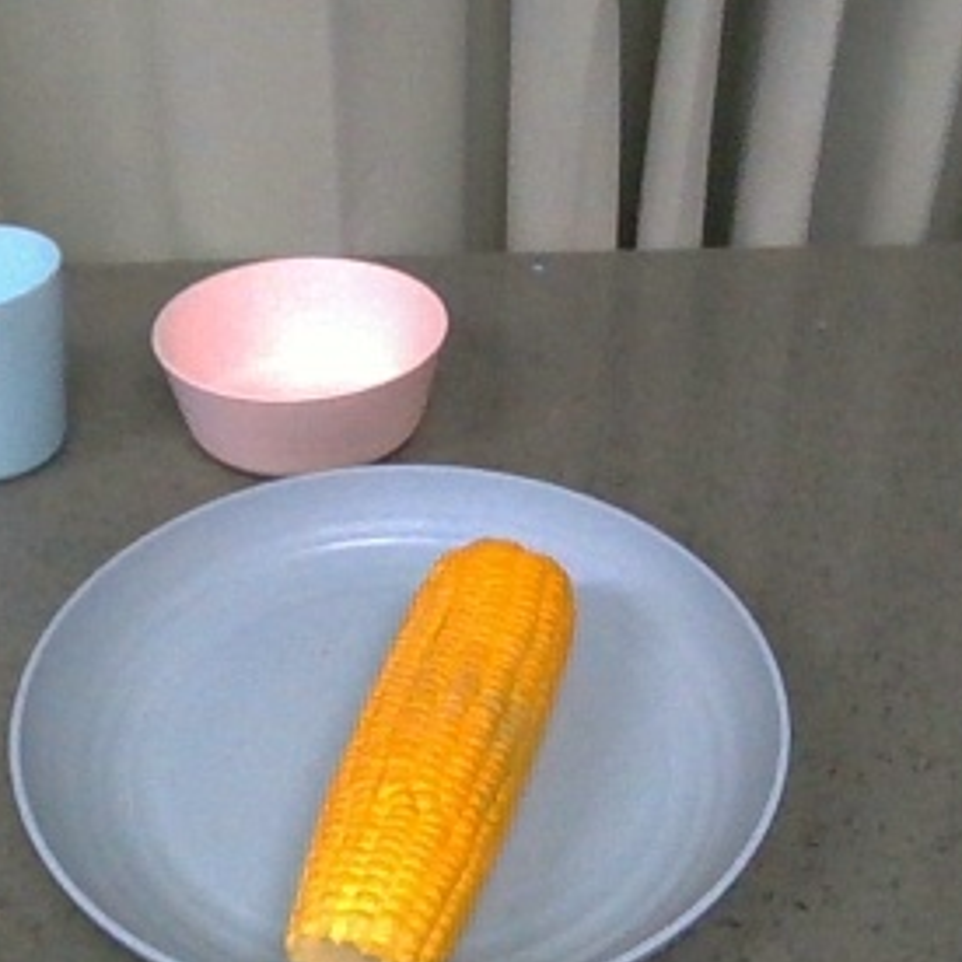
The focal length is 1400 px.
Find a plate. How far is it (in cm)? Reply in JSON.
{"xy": [194, 690], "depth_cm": 43.7}
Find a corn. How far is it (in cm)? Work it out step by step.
Pixel: (435, 771)
Edge pixels: (351, 744), (513, 811)
Apparent size = sqrt((513 - 351)**2 + (811 - 744)**2) = 175 px
True size ~ 4.5 cm
Distance = focal length * true size / apparent size = 1400 * 4.5 / 175 = 36.0 cm
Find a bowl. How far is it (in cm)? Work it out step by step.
Pixel: (302, 358)
Edge pixels: (166, 367), (435, 367)
Apparent size = 435 - 166 = 269 px
True size ~ 11.0 cm
Distance = focal length * true size / apparent size = 1400 * 11.0 / 269 = 57.2 cm
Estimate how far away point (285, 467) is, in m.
0.538
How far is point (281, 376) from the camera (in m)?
0.598
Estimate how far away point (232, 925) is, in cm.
36.3
